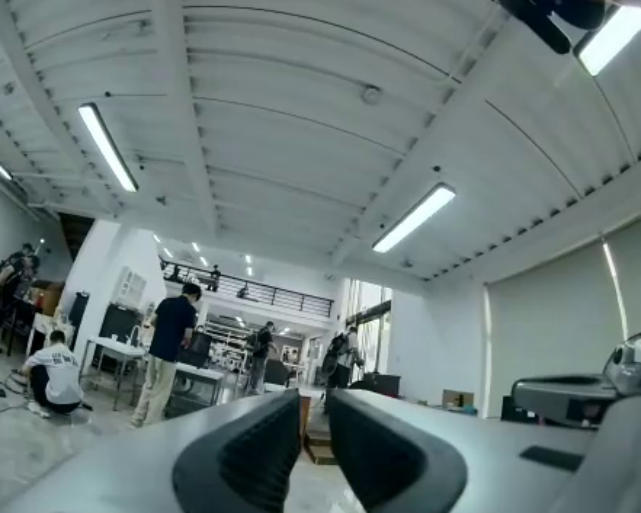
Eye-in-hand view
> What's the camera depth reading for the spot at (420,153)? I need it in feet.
5.6
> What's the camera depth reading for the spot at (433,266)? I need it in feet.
11.6
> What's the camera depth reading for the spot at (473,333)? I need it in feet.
9.2
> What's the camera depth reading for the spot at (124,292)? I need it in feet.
12.2
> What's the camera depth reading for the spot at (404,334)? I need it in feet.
14.1
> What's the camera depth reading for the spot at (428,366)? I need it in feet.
11.2
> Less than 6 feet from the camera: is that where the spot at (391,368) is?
No
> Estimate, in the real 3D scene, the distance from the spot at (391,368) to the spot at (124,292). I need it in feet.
20.1
